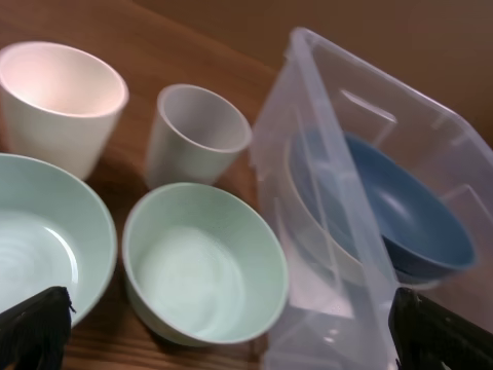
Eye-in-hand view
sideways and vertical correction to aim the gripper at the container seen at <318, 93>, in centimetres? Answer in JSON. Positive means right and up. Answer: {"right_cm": 6.9, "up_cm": 2.2}
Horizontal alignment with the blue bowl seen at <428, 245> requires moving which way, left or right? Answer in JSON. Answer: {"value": "right"}
